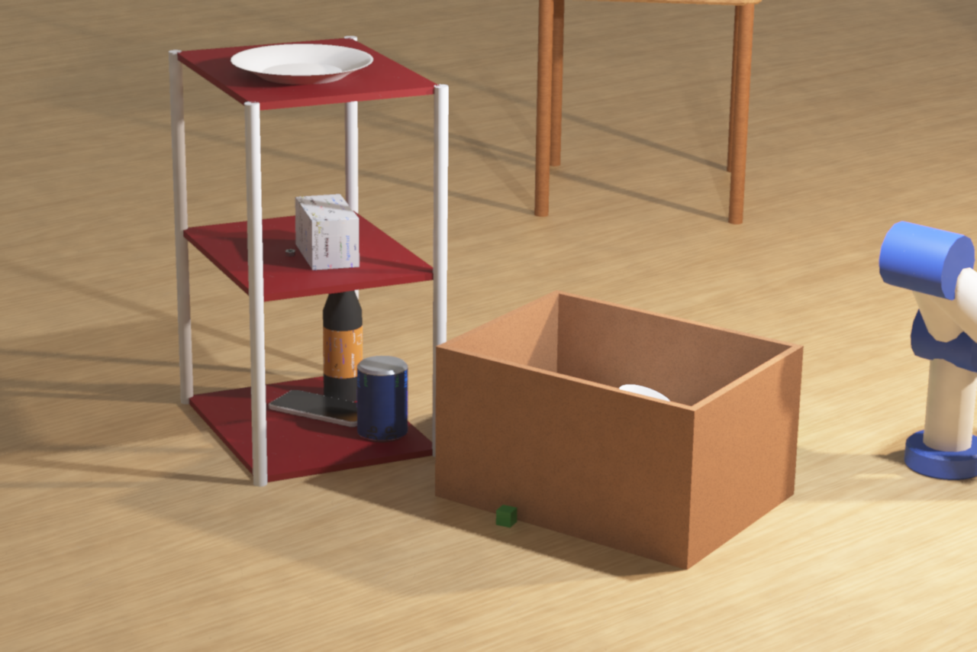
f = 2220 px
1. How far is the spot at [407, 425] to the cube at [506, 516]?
That's roughly 0.33m.
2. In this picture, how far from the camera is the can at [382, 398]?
I'd estimate 3.20m.
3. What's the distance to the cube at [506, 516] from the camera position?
Close to 2.97m.
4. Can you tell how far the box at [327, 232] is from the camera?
Roughly 3.11m from the viewpoint.
